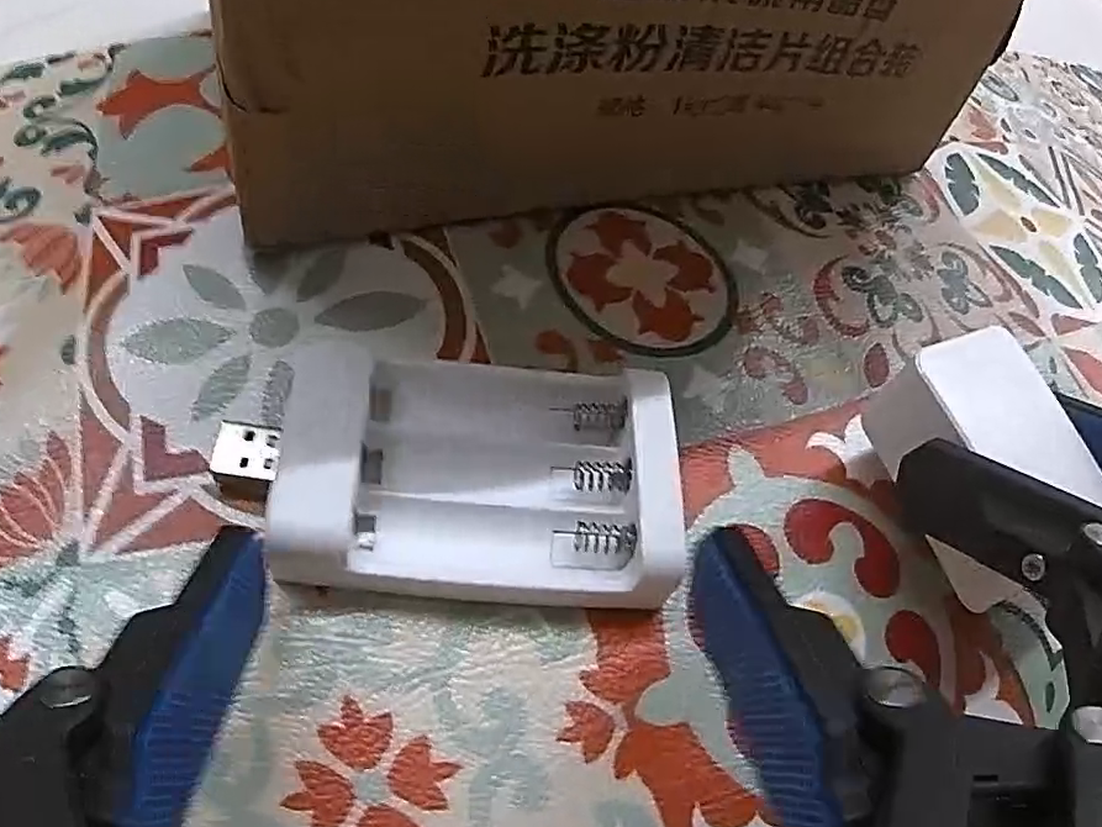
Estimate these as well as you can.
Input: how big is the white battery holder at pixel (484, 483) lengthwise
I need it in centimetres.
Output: Around 7.2 centimetres, longest side.
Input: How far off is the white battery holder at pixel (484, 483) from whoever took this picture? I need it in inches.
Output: Close to 5.4 inches.
